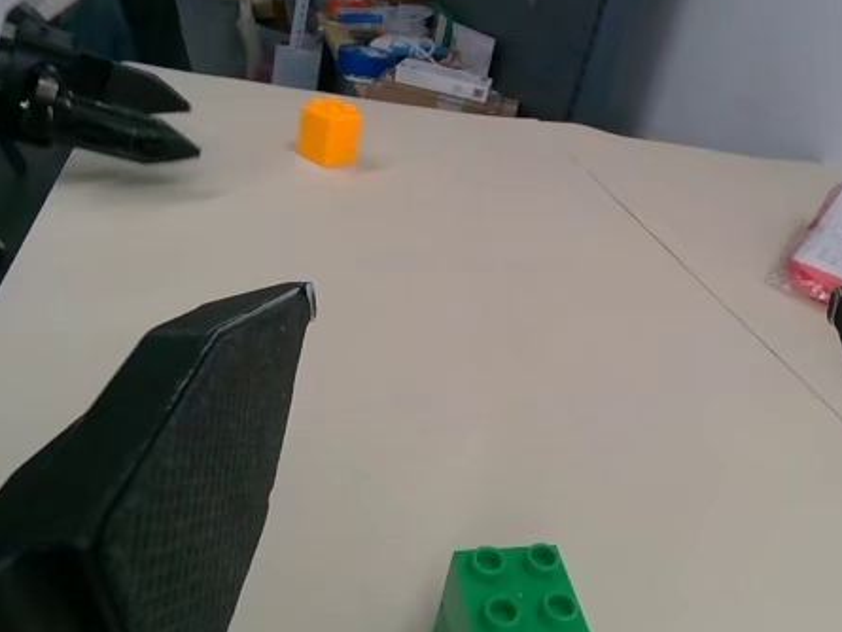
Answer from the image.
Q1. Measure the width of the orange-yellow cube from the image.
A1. 4.1 centimetres

